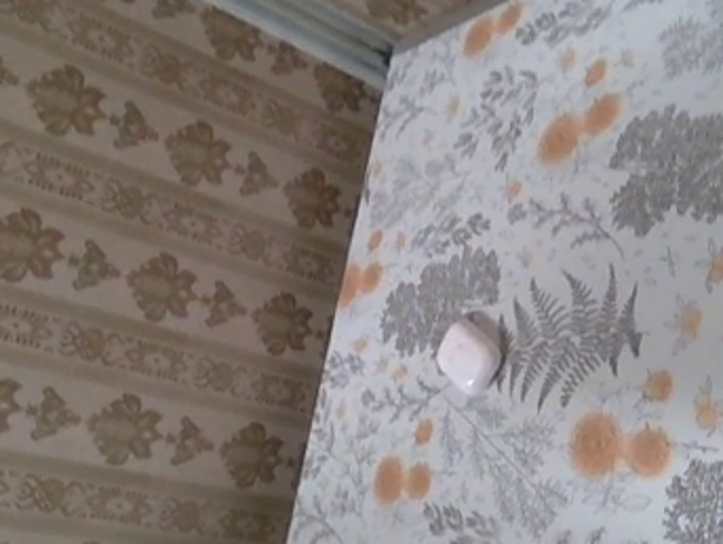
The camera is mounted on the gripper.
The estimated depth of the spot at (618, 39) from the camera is 60.7 cm.
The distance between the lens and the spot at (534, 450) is 55.4 cm.
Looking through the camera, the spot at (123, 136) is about 80.4 cm away.
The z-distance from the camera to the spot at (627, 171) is 56.2 cm.
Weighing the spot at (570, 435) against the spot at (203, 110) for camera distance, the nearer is the spot at (570, 435).
